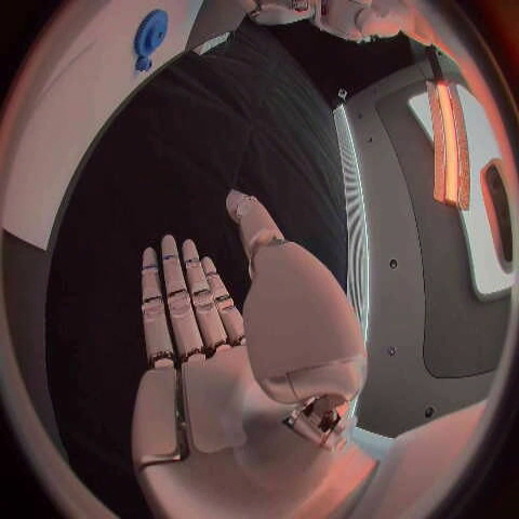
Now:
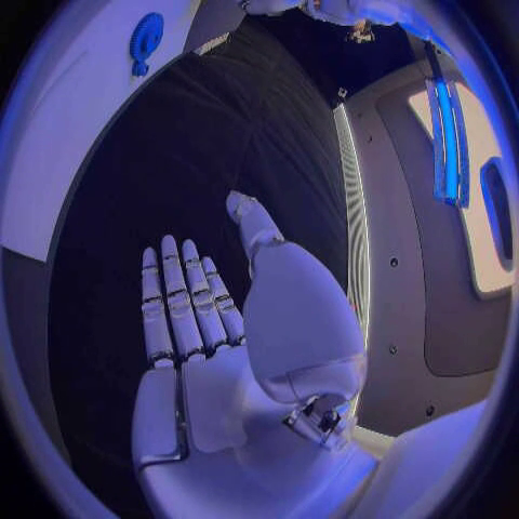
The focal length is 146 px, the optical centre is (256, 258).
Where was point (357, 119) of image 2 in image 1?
[357, 120]
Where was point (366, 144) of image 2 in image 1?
[365, 145]
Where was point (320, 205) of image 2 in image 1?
[320, 206]
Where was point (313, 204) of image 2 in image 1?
[312, 205]
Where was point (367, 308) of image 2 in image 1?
[366, 310]
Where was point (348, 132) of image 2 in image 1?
[348, 133]
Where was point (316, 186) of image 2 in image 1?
[315, 187]
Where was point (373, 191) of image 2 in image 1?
[373, 193]
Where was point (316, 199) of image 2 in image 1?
[315, 200]
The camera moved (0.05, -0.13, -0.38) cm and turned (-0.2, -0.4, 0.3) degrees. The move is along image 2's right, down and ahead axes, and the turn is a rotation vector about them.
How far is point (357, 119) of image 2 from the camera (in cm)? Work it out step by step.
Match in image 1: (357, 120)
Lens distortion: too large to triangulate
Depth: about 152.5 cm
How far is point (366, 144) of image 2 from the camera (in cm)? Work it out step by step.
Match in image 1: (365, 145)
Lens distortion: too large to triangulate
Depth: about 143.9 cm
